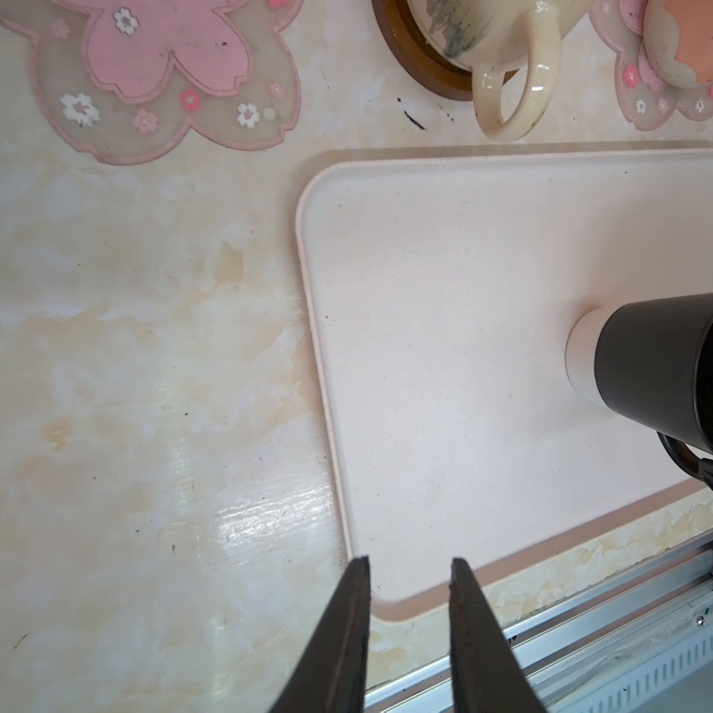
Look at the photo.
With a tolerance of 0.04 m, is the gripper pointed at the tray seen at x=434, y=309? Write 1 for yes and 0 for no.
1
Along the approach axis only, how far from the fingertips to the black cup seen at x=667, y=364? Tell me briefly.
0.121 m.
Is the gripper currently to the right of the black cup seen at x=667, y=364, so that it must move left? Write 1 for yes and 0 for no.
0
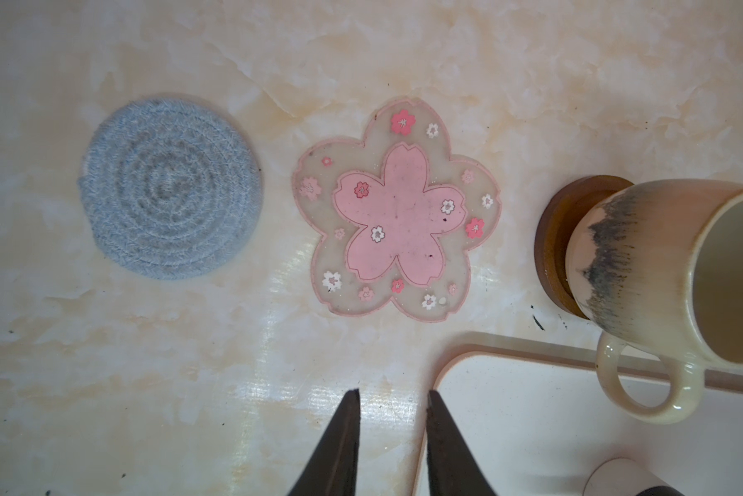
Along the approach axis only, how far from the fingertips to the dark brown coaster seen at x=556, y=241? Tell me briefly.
0.131 m.
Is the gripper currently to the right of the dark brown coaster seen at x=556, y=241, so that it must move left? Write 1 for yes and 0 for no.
0
